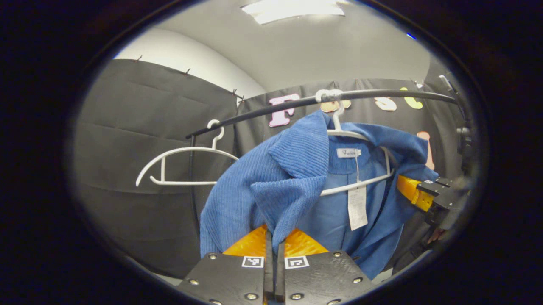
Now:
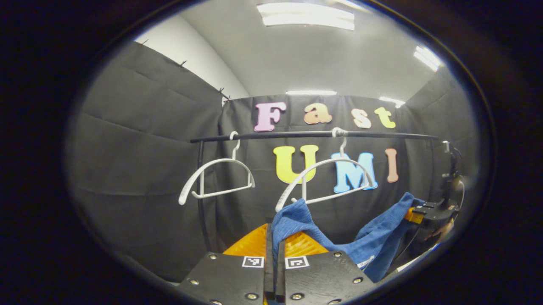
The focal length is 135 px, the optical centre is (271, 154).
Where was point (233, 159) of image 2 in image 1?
[212, 148]
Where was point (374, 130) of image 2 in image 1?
[400, 111]
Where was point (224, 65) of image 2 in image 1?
[237, 68]
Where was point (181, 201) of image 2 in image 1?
[138, 183]
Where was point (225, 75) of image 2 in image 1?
[240, 78]
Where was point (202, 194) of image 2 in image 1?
[162, 180]
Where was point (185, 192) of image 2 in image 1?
[139, 175]
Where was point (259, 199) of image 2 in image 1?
hidden
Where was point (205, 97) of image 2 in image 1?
[217, 99]
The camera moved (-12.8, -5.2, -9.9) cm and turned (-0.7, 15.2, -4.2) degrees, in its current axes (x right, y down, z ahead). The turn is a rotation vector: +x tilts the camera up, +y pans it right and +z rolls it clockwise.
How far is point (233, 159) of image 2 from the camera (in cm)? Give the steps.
In image 1: (212, 148)
Lens distortion: small
With the camera's turn undone = (212, 148) rotated by (0.7, -15.2, 4.2) degrees = (163, 139)
Parallax in x = 163 - 233 = -70 px
Pixels from centre = 163 - 271 = -108 px
Depth = (focal length * move right - pixels from centre * move ahead) / parallax = (135 * (-12.8) - (-108) * (-9.9)) / (-70) = (-1728 - 1069.2) / (-70) = -2797.2 / (-70) = 40.0 cm
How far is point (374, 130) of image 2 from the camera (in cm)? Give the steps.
In image 1: (400, 111)
Lens distortion: too large to triangulate
Depth ~ 79.4 cm
